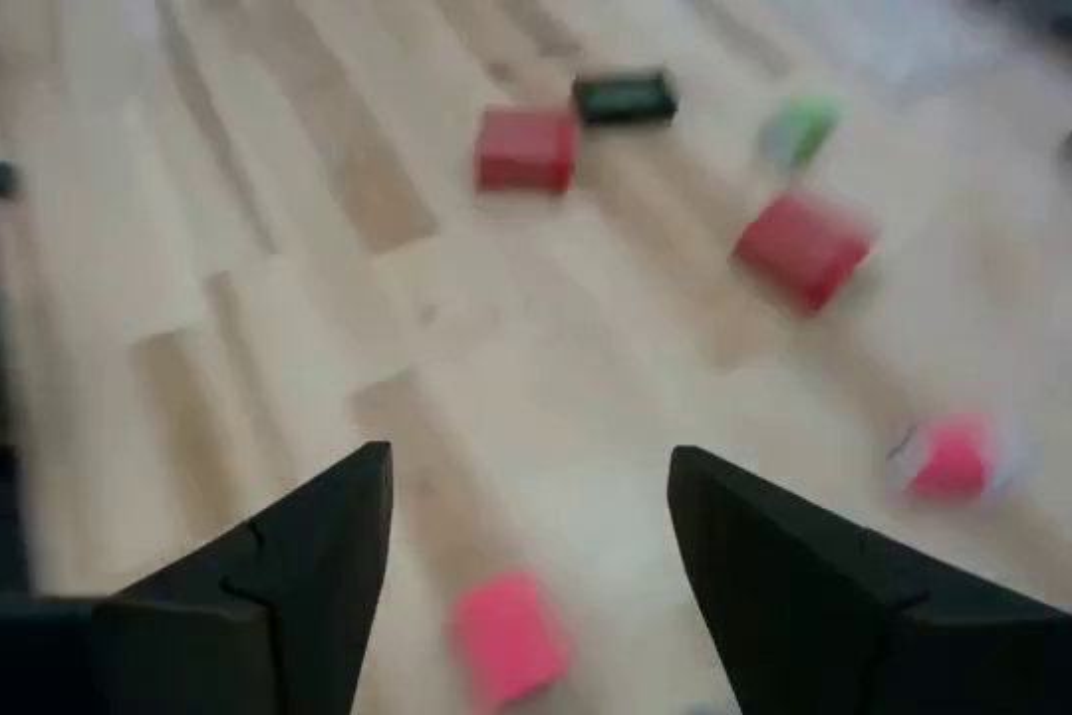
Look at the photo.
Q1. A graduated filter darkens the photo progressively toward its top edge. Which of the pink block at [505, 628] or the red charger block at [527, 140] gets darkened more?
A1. the red charger block

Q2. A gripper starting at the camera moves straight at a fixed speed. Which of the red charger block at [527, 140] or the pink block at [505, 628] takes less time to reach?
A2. the pink block

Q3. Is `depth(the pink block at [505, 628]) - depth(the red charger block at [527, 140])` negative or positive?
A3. negative

